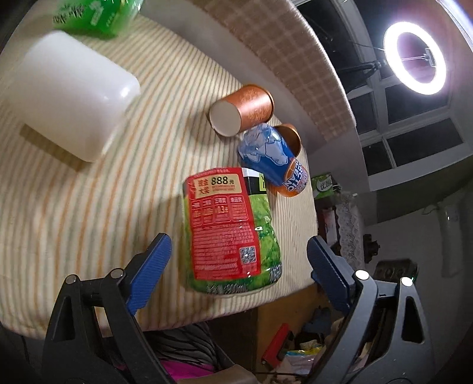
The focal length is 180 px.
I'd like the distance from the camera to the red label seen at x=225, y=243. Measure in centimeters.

12.1 centimeters

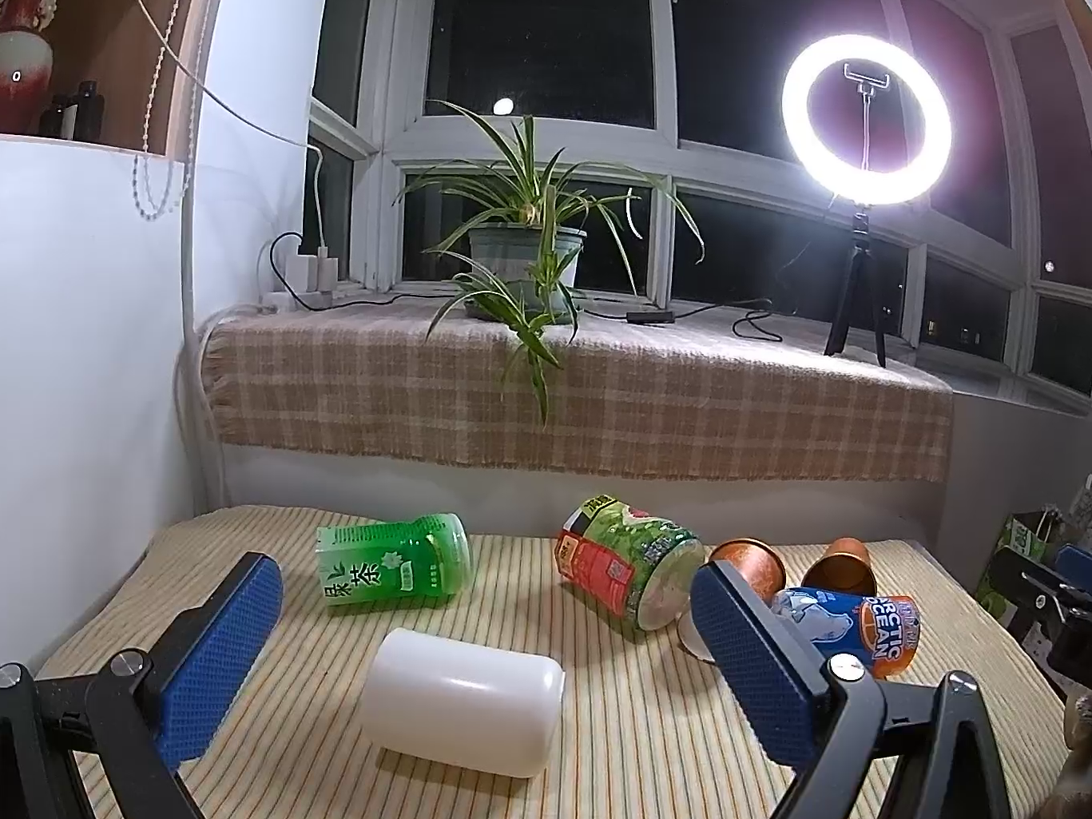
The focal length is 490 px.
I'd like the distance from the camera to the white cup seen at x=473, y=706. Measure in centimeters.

20.8 centimeters

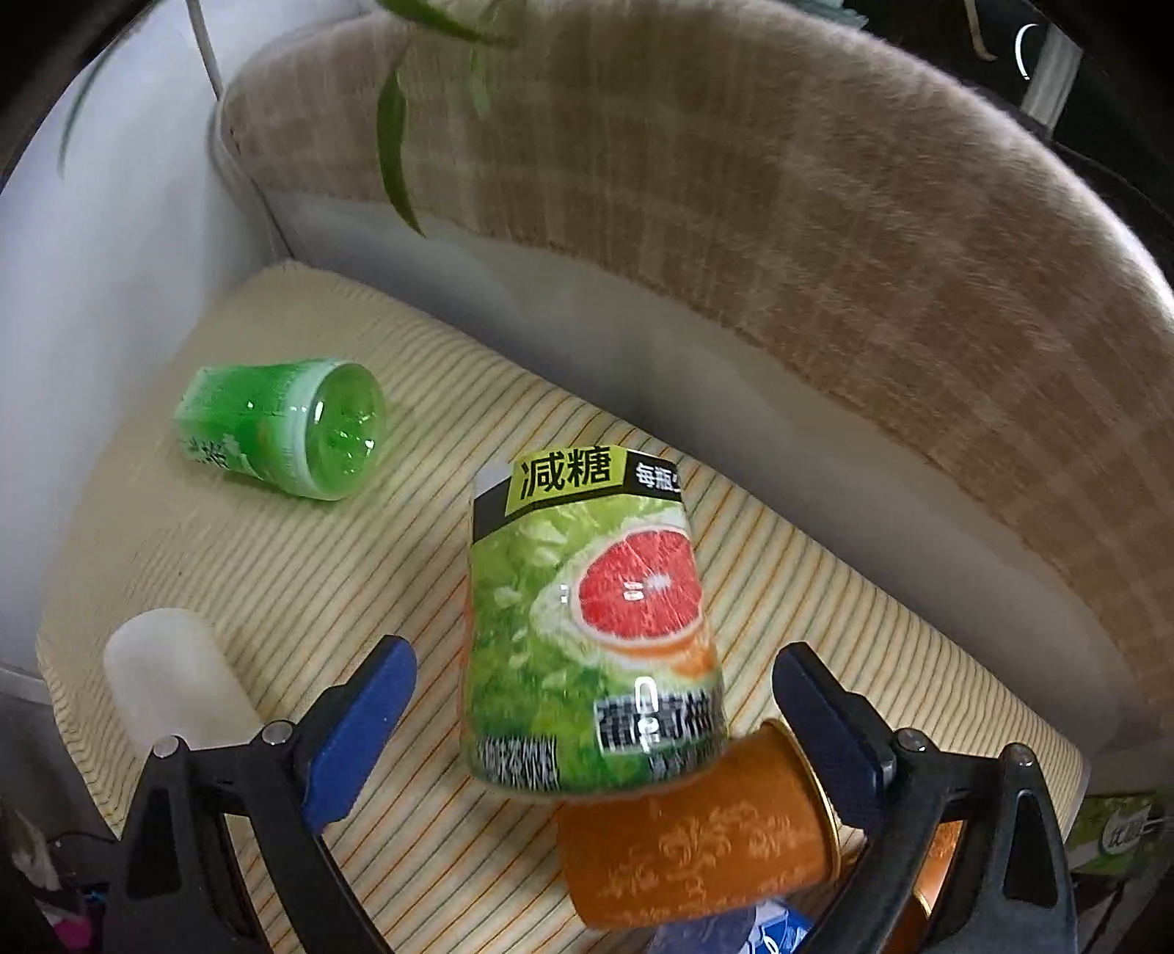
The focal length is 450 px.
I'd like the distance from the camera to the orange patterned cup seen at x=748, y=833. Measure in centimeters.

9.8 centimeters

